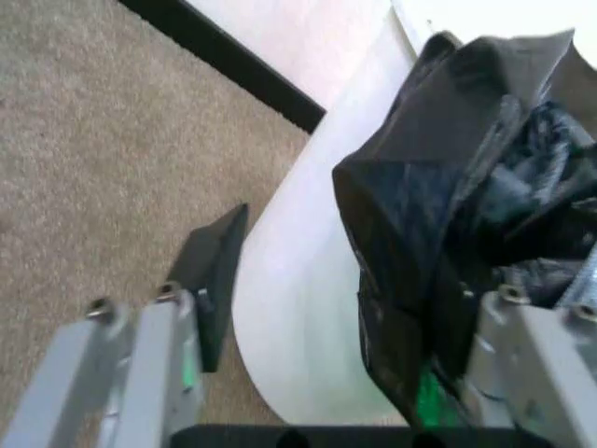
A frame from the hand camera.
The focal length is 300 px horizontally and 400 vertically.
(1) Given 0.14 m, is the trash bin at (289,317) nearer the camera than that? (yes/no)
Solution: No.
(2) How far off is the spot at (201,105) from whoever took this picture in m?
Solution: 0.453 m.
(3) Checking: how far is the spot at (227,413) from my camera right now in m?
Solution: 0.279 m.
